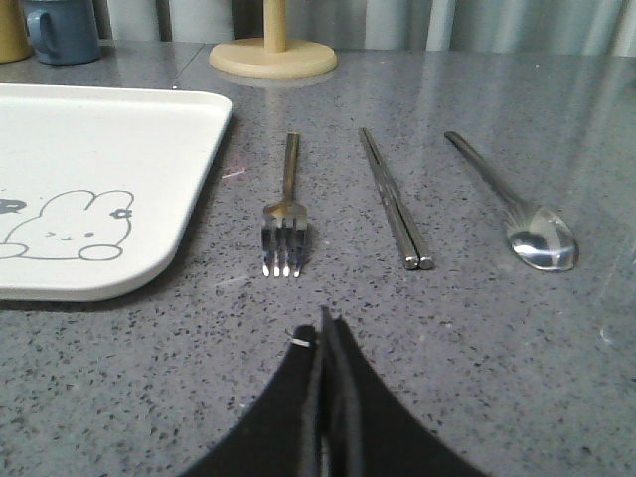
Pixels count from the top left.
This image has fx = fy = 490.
* **the tray at (x=89, y=169) depth from viewpoint:** 12.6 in
* **the steel fork at (x=286, y=214) observed depth:** 10.6 in
* **the steel fork at (x=286, y=214)–the point at (x=185, y=391) distance:** 4.6 in
